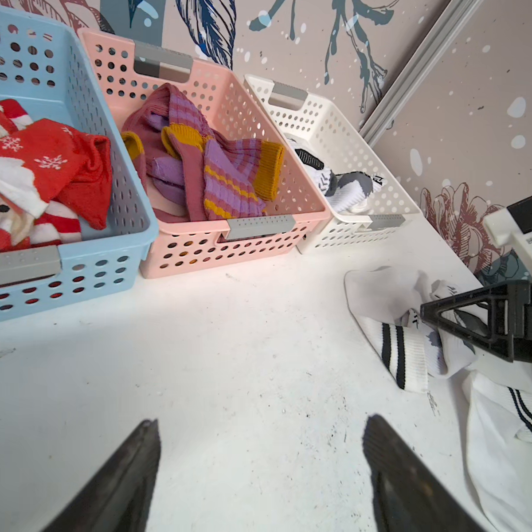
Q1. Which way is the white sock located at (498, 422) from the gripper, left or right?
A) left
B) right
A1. B) right

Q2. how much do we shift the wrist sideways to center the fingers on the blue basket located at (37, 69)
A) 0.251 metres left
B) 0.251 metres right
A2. A) 0.251 metres left

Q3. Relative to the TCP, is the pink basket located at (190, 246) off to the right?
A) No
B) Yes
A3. A) No

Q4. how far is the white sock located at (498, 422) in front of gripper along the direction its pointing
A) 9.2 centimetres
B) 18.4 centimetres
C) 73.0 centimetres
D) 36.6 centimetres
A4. B) 18.4 centimetres

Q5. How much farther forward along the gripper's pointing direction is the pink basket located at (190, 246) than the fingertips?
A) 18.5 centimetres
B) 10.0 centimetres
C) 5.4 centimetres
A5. A) 18.5 centimetres

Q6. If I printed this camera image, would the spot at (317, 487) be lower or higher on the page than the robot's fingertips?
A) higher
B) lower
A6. B) lower

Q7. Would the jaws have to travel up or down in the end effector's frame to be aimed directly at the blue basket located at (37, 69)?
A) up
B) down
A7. A) up

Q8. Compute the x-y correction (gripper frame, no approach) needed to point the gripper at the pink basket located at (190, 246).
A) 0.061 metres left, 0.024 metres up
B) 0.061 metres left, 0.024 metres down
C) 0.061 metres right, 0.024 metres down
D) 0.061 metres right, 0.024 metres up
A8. B) 0.061 metres left, 0.024 metres down

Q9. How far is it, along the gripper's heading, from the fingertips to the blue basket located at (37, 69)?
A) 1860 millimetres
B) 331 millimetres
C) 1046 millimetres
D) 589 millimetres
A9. B) 331 millimetres

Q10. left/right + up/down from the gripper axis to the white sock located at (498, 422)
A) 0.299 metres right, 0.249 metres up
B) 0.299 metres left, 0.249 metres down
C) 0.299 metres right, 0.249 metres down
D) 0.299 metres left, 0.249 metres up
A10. C) 0.299 metres right, 0.249 metres down

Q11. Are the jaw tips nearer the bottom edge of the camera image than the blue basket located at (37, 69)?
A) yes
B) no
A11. A) yes

